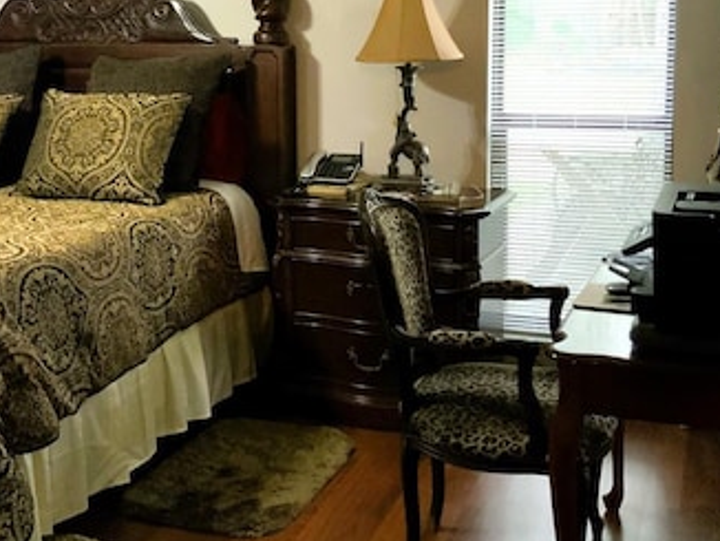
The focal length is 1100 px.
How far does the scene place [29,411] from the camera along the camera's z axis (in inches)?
104

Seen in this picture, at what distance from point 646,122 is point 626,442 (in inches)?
42.4

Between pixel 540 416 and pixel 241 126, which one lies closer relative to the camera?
pixel 540 416

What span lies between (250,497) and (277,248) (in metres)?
0.98

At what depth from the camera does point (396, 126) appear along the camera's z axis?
399 centimetres

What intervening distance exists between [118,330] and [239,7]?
1.62m

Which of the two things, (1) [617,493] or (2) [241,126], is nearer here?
(1) [617,493]

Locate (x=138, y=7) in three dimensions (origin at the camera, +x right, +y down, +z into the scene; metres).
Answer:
(-0.86, -1.02, 4.17)

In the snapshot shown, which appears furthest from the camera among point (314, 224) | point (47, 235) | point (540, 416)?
point (314, 224)

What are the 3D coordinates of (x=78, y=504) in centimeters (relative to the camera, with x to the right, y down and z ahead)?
(-77, 64, 301)

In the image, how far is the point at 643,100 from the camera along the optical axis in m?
3.85

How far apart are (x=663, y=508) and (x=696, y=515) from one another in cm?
9

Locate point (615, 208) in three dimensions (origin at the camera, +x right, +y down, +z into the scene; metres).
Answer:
(0.89, -0.22, 3.96)

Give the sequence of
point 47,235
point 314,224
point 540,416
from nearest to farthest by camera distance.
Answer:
point 540,416, point 47,235, point 314,224

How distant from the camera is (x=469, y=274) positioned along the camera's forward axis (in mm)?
3603

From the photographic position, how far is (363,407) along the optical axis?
3.85 meters

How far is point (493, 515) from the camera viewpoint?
323cm

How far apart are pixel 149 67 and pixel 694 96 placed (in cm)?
189

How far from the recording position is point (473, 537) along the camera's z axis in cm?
310

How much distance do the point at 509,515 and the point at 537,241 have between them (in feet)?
3.85

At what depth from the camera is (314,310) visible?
3855 mm

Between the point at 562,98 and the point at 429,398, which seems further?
the point at 562,98

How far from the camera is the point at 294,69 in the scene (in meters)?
4.15
